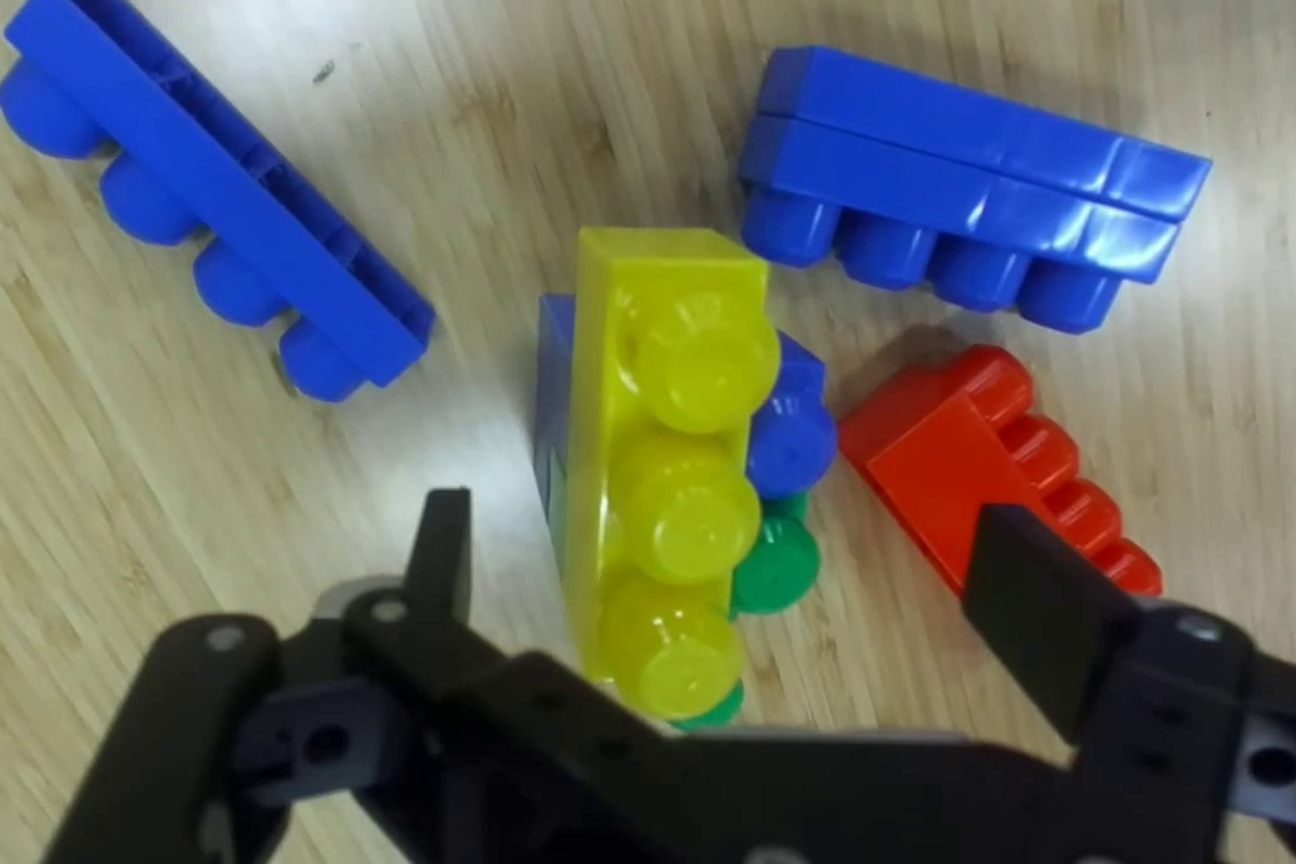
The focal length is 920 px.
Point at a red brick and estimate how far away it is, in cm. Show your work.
Location: (949, 464)
Edges: (922, 554), (1078, 449)
Apparent span = √((1078 - 922)² + (554 - 449)²) = 188 px
Physical span ≈ 6.0 cm
Depth = focal length × physical span / apparent span = 920 × 6.0 / 188 = 29.4 cm
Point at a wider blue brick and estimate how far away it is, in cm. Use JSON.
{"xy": [974, 194], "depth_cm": 25.6}
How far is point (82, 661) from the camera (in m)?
0.31
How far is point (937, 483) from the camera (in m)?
0.29
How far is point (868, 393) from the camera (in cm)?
31.0
